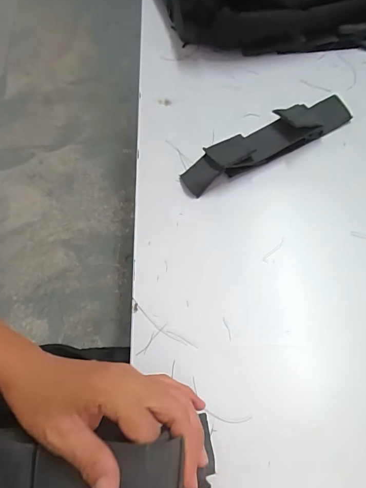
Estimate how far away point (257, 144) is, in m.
0.427
